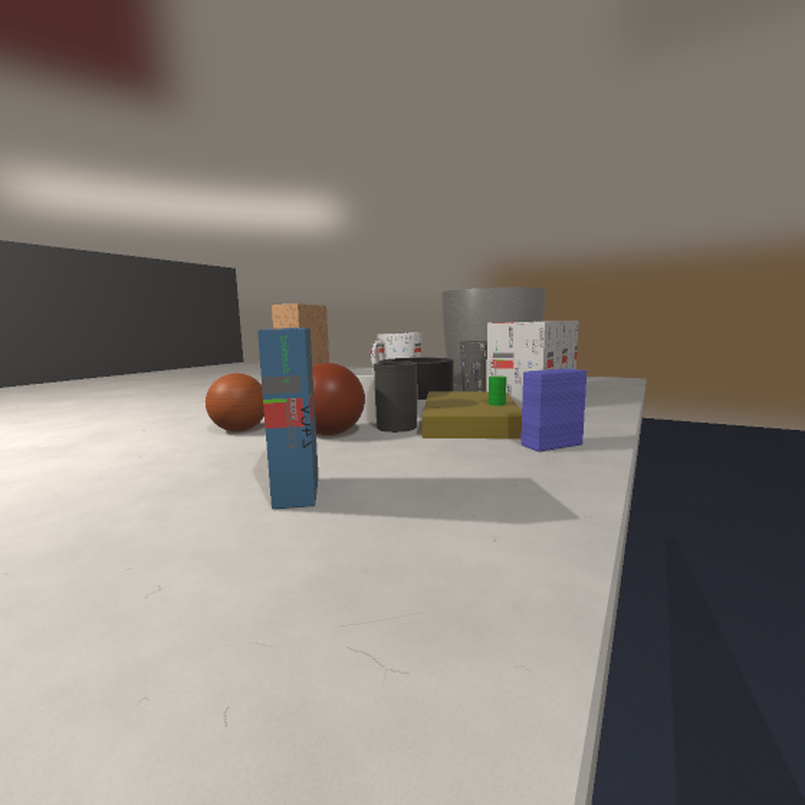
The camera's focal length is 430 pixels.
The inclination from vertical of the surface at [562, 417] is 0°.
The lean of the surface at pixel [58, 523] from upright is 90°.
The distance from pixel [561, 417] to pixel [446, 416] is 95 mm.
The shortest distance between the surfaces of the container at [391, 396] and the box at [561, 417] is 105 mm.
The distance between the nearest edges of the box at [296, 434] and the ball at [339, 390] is 84 mm.
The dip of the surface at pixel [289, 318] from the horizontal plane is 90°.
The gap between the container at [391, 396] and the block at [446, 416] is 7 mm.
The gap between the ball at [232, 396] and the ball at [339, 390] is 33 mm.
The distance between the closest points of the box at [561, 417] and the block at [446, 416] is 15 mm.
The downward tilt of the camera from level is 10°.
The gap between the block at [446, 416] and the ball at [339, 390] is 54 mm.
